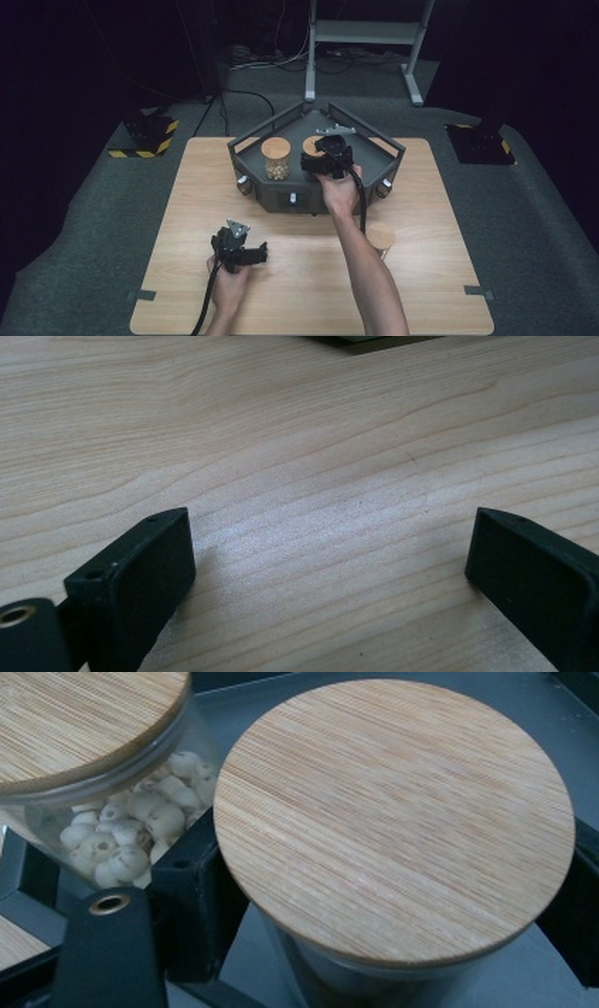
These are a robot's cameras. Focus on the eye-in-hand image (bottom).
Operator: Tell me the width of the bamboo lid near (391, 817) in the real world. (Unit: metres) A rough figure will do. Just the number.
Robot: 0.06
